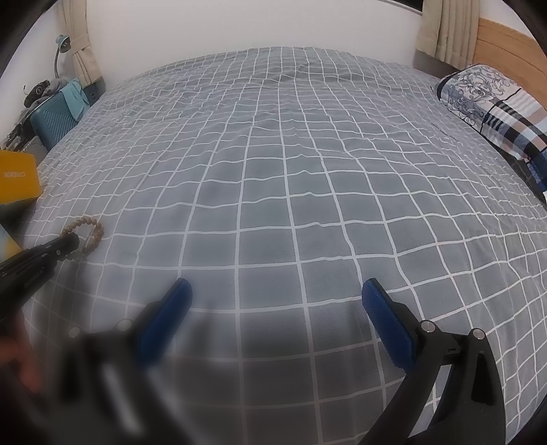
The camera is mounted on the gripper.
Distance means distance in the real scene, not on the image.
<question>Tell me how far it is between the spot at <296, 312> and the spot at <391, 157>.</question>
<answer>10.0 in</answer>
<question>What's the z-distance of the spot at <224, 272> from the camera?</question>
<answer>6.3 in</answer>
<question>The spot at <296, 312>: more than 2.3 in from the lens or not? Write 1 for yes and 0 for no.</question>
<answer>1</answer>
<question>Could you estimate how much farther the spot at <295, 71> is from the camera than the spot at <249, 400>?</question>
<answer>18.7 in</answer>
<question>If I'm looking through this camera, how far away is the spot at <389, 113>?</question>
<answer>15.9 in</answer>
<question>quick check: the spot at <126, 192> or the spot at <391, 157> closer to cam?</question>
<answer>the spot at <126, 192></answer>
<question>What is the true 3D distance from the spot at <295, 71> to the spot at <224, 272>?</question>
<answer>27.3 in</answer>
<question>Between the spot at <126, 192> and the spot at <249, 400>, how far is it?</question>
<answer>10.7 in</answer>
